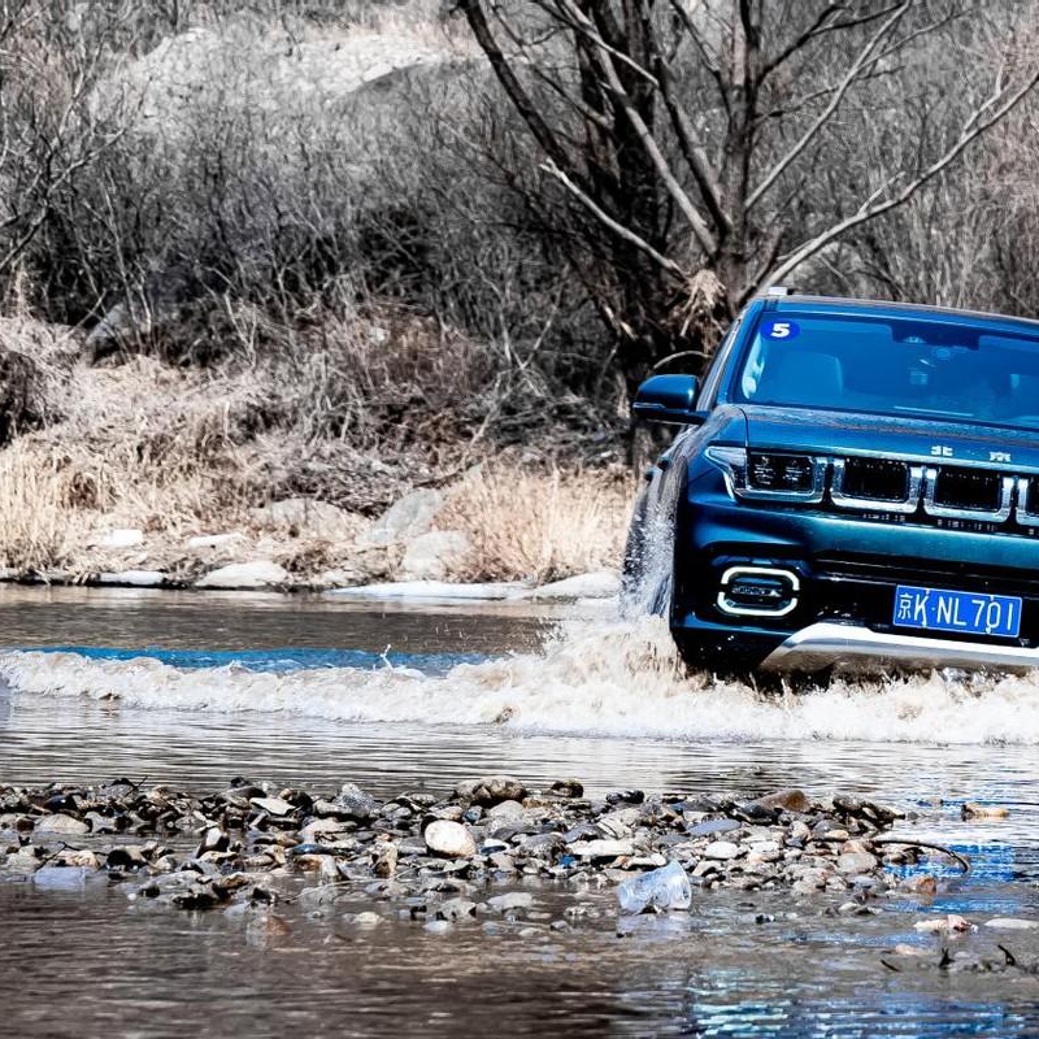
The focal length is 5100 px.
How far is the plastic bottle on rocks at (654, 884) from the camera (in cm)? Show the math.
Endpoints: (616, 891), (692, 891)
Physical size ≈ 16.0 cm
Apparent size = 692 - 616 = 76 px
Depth = focal length × physical size / apparent size = 5100 × 16.0 / 76 = 1073.7 cm
